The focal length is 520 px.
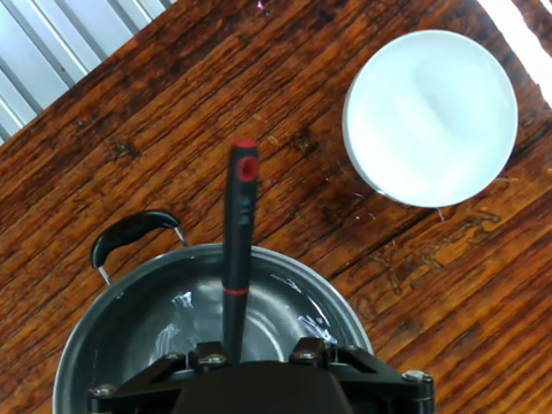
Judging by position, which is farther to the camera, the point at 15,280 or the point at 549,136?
the point at 549,136

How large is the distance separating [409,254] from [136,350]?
0.291 metres

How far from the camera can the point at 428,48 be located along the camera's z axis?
1.587ft

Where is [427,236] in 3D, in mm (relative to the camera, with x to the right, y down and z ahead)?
(158, 31, 545)

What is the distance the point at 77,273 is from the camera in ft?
1.661

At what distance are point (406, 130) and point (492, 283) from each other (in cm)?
18.8

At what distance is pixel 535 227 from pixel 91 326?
455mm

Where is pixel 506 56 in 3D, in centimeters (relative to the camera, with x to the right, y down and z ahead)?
(23.8, -15.5, 54.5)

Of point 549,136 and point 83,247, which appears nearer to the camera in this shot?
point 83,247

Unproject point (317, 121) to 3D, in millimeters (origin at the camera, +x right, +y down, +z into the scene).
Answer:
(42, -87, 527)

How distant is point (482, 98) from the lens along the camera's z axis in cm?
49.8

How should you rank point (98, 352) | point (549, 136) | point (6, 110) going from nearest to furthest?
point (98, 352)
point (6, 110)
point (549, 136)

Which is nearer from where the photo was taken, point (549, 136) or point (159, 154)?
point (159, 154)

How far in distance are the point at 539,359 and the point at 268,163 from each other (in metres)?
0.361

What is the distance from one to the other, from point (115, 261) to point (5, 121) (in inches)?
6.68

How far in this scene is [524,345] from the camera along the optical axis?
0.563m

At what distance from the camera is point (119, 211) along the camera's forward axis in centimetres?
50.8

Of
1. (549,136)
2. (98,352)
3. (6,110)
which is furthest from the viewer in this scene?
(549,136)

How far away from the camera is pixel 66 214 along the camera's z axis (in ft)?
1.650

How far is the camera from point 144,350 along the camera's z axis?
1.616ft

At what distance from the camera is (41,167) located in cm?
49.8

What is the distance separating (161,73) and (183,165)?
0.091m

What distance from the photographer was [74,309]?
507 mm
